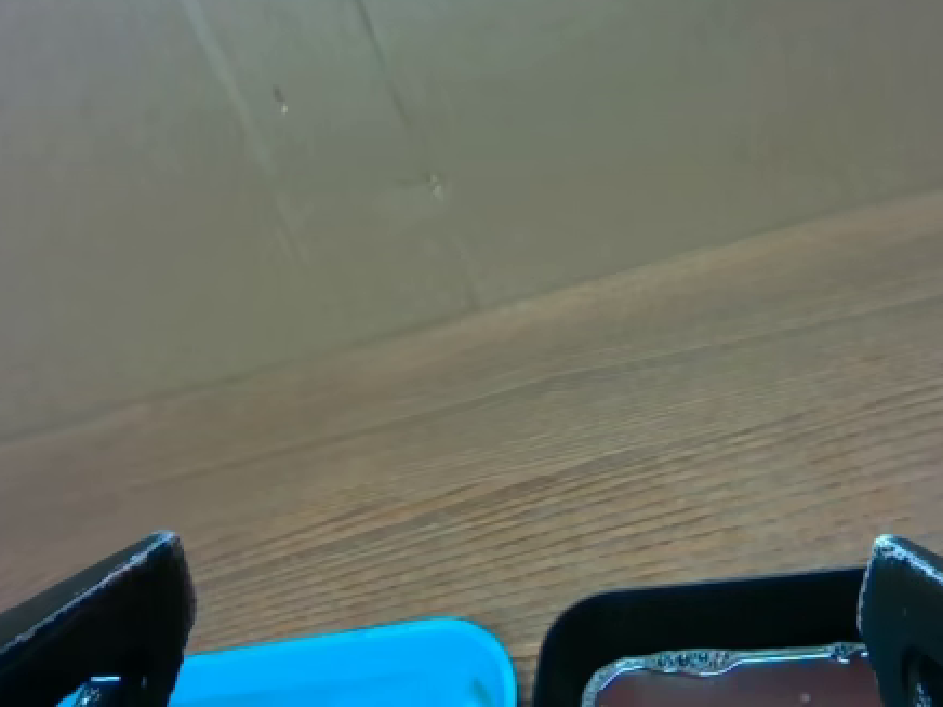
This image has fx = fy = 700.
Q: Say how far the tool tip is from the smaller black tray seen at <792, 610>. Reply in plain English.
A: The straight-line distance between the gripper tips and the smaller black tray seen at <792, 610> is 0.199 m.
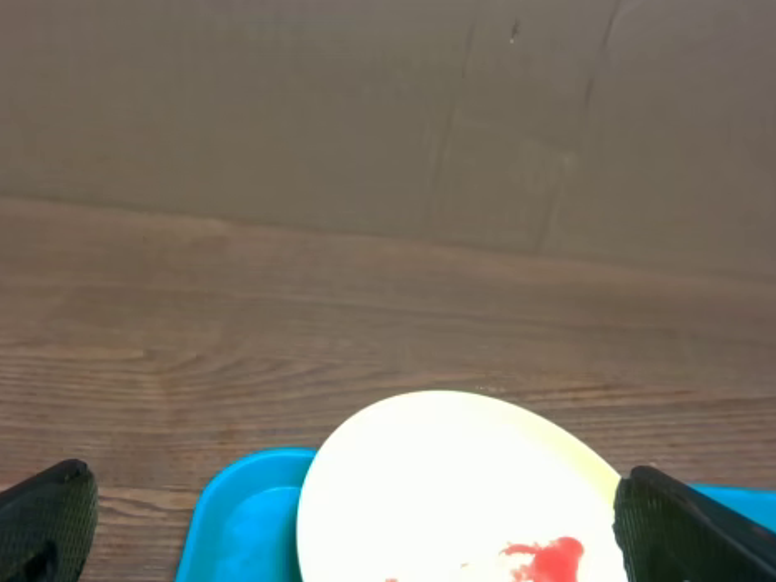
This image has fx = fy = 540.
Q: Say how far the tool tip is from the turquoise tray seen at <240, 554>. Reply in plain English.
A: The straight-line distance between the gripper tips and the turquoise tray seen at <240, 554> is 0.192 m.
